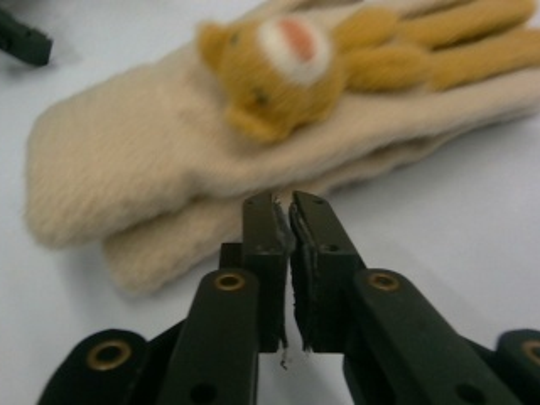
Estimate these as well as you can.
[request] From this vantage point, how far off is pixel column 404, row 83? Roughly is fine.
[reply] Roughly 14 centimetres from the viewpoint.
[request] From this vantage point, how far off is pixel column 176, row 171? Roughly is fine.
[reply] Roughly 12 centimetres from the viewpoint.
[request] From this vantage point, how far off is pixel column 355, row 83? Roughly is fine.
[reply] Roughly 14 centimetres from the viewpoint.
[request] From this vantage point, how far off is pixel column 176, row 167? Roughly is fine.
[reply] Roughly 12 centimetres from the viewpoint.
[request] From this vantage point, how far off is pixel column 216, row 223? Roughly is fine.
[reply] Roughly 12 centimetres from the viewpoint.
[request] From this vantage point, how far off is pixel column 191, row 167? Roughly is fine.
[reply] Roughly 12 centimetres from the viewpoint.
[request] Find the depth of pixel column 139, row 309. Roughly is fine.
[reply] Its depth is about 13 centimetres.
